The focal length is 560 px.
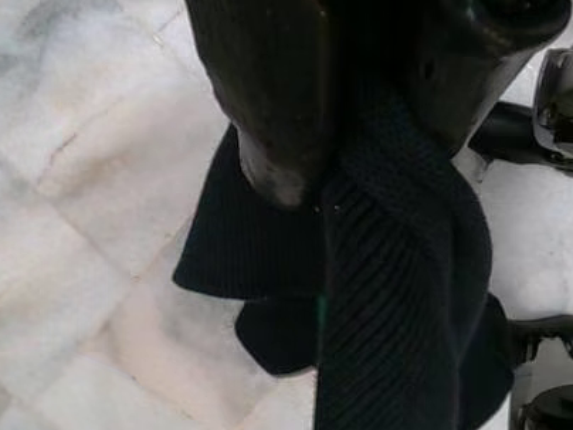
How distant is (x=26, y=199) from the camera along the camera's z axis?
2.762ft

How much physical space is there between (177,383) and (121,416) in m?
0.11

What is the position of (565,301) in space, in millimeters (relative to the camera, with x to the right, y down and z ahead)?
(364, 113, 711)

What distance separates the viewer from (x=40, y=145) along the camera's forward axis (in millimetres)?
833

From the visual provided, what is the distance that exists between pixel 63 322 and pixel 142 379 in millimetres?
146

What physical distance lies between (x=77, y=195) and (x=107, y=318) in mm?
185

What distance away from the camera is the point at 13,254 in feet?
2.79

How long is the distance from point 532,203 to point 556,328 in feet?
0.53

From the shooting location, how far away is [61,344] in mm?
849

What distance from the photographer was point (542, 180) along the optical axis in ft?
2.32

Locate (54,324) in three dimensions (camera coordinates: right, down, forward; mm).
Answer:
(-346, 164, 849)

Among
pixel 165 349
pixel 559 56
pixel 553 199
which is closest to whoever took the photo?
pixel 559 56

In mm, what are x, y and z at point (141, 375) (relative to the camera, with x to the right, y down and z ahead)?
(-215, 238, 832)

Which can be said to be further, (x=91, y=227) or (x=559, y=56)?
(x=91, y=227)

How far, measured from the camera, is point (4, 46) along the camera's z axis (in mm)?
830

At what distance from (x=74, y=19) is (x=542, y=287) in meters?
0.73

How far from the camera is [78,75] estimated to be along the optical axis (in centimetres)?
81.5

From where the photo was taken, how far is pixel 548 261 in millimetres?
712

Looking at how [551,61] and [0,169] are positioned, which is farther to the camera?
[0,169]

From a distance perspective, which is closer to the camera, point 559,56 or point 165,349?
point 559,56

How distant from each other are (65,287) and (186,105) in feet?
1.06

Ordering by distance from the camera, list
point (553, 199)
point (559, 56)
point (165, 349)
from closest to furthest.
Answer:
point (559, 56), point (553, 199), point (165, 349)

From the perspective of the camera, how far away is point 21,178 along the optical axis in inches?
33.09
